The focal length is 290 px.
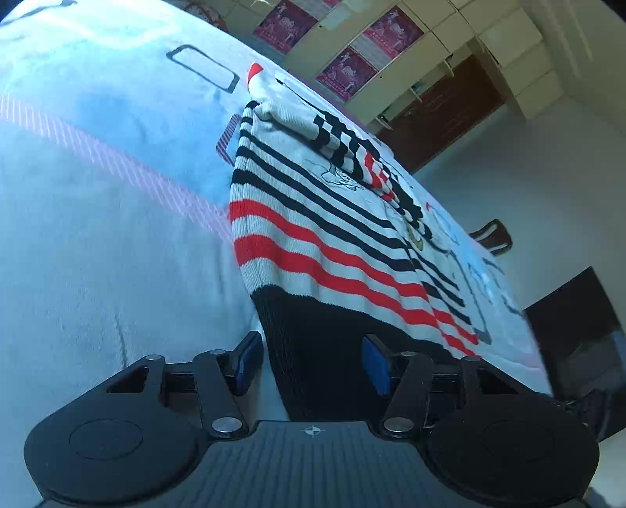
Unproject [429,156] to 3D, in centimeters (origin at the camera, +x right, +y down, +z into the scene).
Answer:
(155.7, -151.3, 348.7)

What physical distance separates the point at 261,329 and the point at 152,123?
180mm

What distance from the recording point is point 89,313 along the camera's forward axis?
0.326ft

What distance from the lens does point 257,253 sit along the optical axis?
0.182 metres

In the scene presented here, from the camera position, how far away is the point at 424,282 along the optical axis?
14.60 inches

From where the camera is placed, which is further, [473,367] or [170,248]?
[170,248]

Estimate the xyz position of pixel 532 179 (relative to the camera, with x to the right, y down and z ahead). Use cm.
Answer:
(227.6, -94.3, 230.2)

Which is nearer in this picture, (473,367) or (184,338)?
(473,367)

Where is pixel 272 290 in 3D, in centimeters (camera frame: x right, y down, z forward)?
(-2.4, 1.2, 17.6)

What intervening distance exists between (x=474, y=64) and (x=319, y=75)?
1.893 metres

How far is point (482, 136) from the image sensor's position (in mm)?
2998

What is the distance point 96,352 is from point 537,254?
2.917m

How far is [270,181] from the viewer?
245mm

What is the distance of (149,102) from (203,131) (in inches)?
2.33

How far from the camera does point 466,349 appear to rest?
36.0cm

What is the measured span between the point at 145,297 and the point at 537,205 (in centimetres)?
314.9

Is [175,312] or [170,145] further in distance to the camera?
[170,145]

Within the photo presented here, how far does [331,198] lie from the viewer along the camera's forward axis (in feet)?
1.042

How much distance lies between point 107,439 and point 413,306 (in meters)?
0.295

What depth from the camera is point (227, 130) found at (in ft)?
0.821

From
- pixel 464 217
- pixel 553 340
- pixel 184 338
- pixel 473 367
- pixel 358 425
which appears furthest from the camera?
pixel 464 217

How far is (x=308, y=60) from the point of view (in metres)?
2.159

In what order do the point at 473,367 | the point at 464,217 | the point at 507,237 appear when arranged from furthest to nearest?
1. the point at 464,217
2. the point at 507,237
3. the point at 473,367
